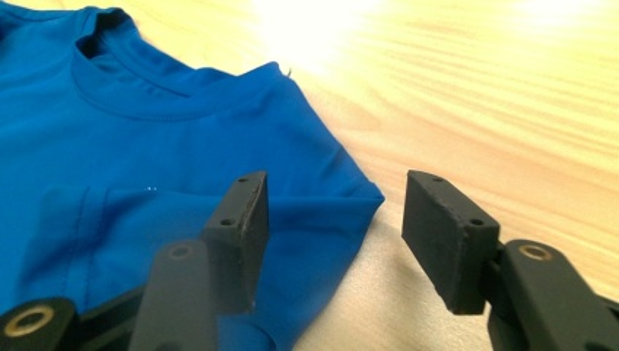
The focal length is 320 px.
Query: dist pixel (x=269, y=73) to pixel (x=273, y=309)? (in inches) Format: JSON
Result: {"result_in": 4.7}
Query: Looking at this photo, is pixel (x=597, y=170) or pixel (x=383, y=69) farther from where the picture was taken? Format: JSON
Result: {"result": "pixel (x=383, y=69)"}
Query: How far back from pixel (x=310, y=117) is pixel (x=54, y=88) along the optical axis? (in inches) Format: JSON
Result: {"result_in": 1.2}
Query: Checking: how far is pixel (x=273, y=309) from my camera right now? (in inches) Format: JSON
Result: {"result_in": 3.6}
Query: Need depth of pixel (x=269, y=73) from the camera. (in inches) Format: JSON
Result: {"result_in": 6.6}
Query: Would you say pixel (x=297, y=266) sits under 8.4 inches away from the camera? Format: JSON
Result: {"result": true}
